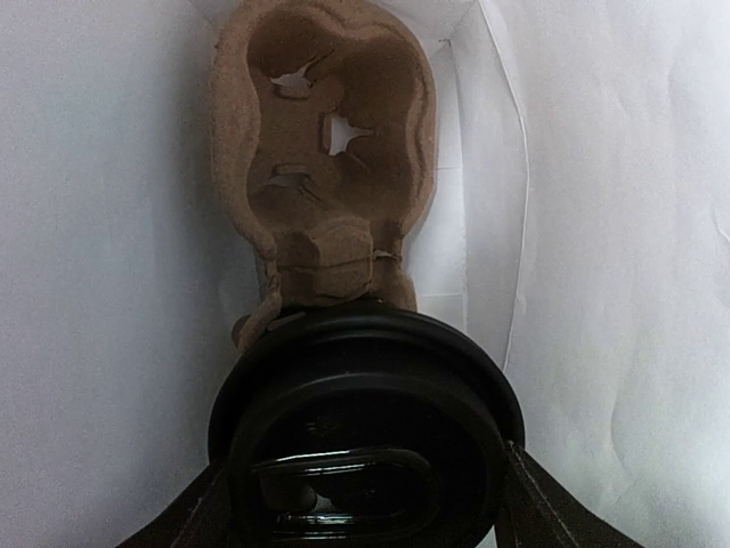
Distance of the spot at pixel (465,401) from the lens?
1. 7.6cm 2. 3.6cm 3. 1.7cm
1
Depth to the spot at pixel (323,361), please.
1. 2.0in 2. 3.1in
2
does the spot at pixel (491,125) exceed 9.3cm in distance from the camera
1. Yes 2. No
1
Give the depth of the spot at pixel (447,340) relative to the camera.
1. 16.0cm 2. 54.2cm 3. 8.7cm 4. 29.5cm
3
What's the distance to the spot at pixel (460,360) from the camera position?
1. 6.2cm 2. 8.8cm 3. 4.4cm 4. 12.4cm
2
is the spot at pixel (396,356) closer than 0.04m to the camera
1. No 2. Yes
1
